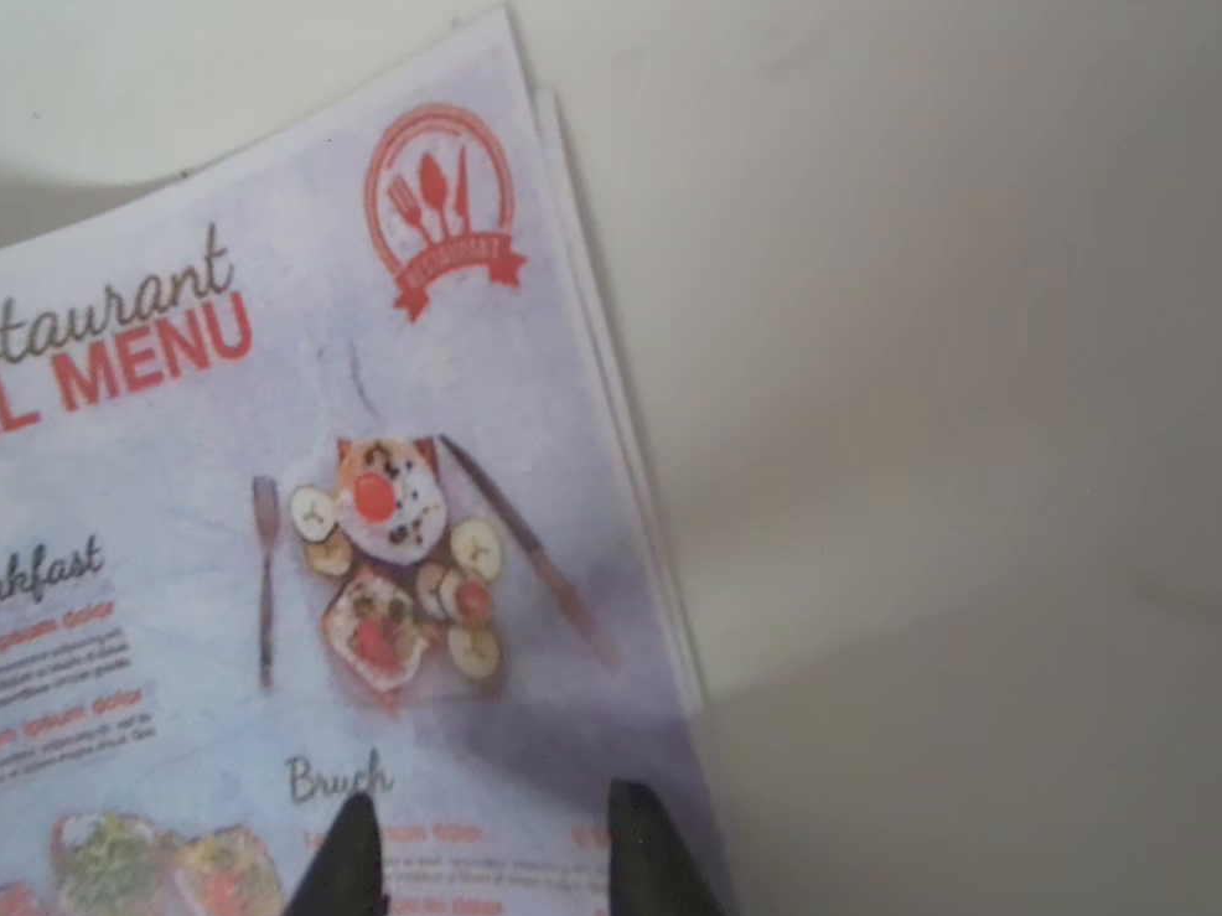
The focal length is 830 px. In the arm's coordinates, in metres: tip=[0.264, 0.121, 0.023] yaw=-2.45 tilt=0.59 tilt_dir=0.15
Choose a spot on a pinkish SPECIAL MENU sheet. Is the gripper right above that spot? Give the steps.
Pinkish SPECIAL MENU sheet: pixel (143, 534)
Spot straight below the gripper: (541, 799)
Offset right in the picture ~ -0.051 m
Offset up in the picture ~ 0.026 m
Picture right, in the arm's axes = (cos(yaw), sin(yaw)) = (cos(-2.45), sin(-2.45)) = (-0.770, -0.638)
Picture up, in the arm's axes = (-sin(yaw), cos(yaw)) = (0.638, -0.770)
Move = offset right * picture right + offset up * picture up = -0.051 * (-0.770, -0.638) + 0.026 * (0.638, -0.770) = (0.056, 0.013) m
New position = tip + move = (0.264, 0.121) + (0.056, 0.013) = (0.320, 0.134) m
Distance to move = sqrt(0.056**2 + 0.013**2) = 0.057 m
Lined up (within 0.02 m)? 0.057 >= 0.02, so no
